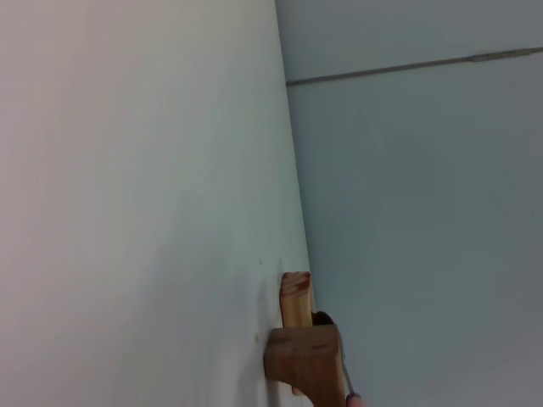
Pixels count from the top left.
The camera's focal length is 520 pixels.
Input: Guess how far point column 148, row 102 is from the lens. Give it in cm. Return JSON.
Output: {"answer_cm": 11.5}
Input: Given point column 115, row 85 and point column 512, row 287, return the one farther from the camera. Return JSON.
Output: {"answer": "point column 512, row 287"}
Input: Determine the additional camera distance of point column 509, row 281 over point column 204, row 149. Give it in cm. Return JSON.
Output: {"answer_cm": 34.8}
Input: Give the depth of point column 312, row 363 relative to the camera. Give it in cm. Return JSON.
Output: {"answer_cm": 20.7}
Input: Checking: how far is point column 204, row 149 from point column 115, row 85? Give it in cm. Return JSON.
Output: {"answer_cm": 6.0}
